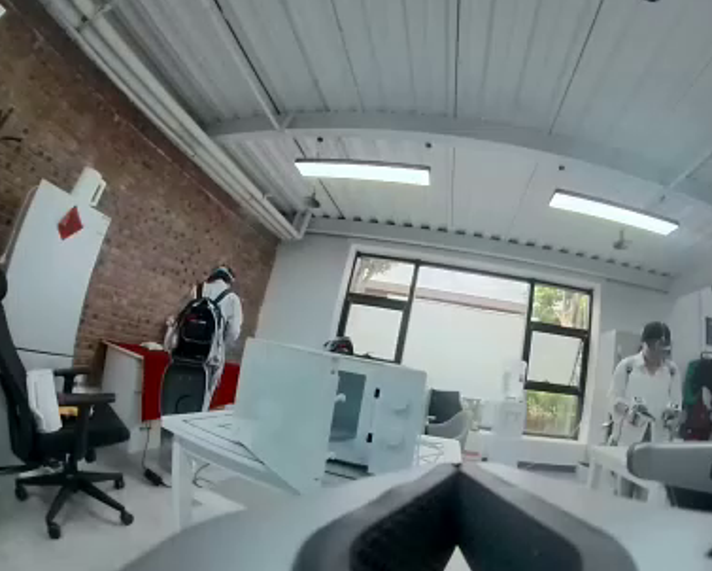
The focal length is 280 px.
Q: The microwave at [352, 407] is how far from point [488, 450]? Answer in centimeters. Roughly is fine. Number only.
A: 266
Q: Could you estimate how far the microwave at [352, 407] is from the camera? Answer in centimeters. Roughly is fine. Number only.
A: 62
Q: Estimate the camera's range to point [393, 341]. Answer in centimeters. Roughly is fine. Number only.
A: 367
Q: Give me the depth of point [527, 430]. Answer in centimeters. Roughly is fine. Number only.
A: 287
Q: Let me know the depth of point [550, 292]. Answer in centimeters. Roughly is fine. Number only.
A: 323
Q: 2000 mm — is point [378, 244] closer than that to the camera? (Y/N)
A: N
